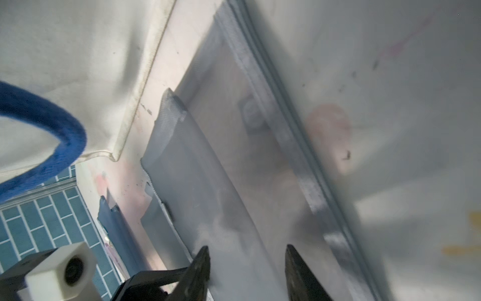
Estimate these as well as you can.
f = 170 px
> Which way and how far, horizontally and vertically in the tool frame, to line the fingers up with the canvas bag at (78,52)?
10.7 cm to the left, then 9.4 cm up
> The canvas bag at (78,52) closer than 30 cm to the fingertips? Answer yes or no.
Yes
